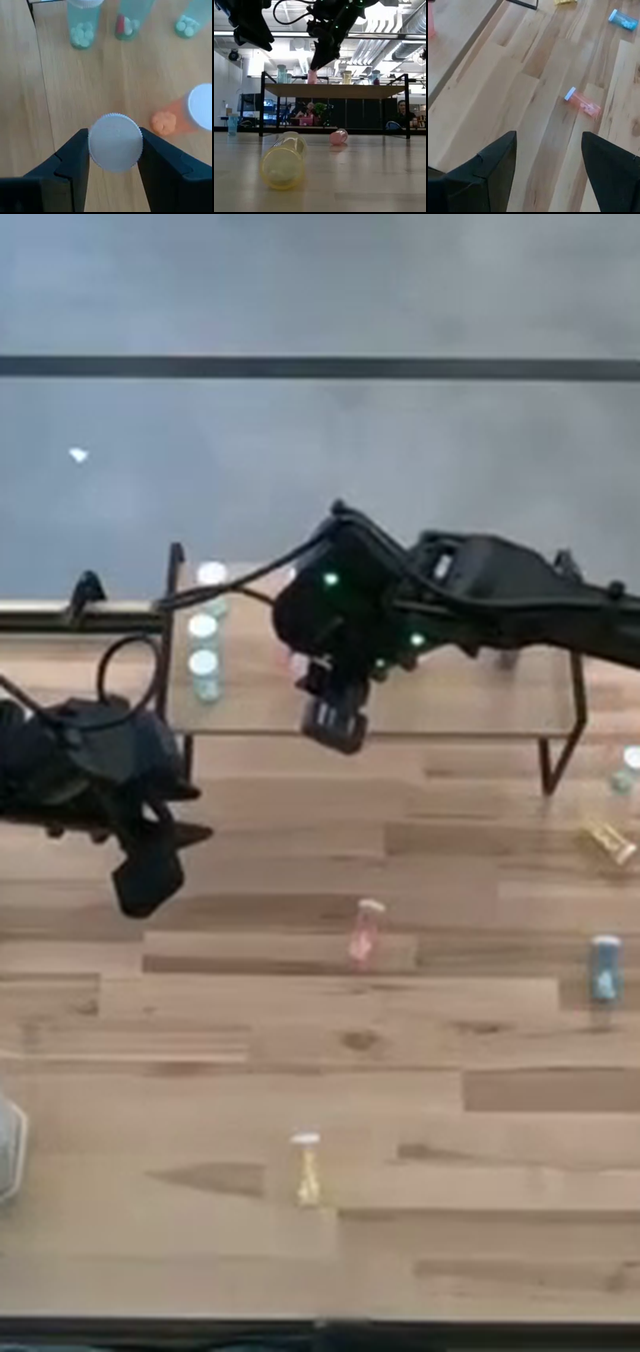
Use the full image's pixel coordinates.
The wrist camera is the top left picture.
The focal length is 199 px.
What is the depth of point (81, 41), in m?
0.168
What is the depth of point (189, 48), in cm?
18.6
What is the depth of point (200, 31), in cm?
19.2
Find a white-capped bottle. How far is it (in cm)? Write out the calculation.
Location: (115, 142)
Opposite edges: (115, 113), (115, 171)
Size in pixels = 171 − 113 = 58 px
Real size ≈ 2.7 cm
Depth = focal length × real size ÷ size in pixels = 199 × 2.7 ÷ 58 = 9.3 cm
